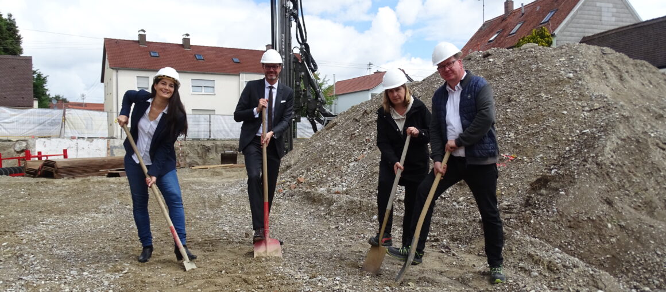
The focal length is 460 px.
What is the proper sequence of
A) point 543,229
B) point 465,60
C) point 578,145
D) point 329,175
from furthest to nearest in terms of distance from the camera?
point 465,60 → point 329,175 → point 578,145 → point 543,229

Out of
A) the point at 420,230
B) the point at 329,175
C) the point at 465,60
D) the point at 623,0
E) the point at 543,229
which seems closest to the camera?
the point at 420,230

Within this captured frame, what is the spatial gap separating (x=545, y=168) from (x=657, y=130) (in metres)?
1.96

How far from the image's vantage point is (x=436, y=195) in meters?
3.85

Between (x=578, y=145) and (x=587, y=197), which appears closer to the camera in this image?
(x=587, y=197)

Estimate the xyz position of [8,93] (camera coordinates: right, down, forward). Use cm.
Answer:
(-1876, -301, 2678)

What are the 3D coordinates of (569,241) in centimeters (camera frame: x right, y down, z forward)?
(236, 95, 462)

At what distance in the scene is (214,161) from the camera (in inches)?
792

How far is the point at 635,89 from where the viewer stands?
8828mm

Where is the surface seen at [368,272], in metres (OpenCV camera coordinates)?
(0.30, 1.06, 3.88)

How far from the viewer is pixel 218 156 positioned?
800 inches

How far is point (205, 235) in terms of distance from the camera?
18.0ft

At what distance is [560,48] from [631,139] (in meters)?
4.41

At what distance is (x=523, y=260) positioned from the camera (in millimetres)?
4188

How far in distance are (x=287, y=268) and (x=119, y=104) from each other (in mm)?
29183

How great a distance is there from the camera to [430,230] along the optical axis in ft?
18.4

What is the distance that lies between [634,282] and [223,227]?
14.9 feet

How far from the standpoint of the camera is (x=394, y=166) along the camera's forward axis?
408cm

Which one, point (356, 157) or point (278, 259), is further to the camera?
point (356, 157)

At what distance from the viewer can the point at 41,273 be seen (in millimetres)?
3850

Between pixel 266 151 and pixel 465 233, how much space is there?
2468 millimetres

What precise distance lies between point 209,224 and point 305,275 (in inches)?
113

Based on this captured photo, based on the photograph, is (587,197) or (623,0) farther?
(623,0)
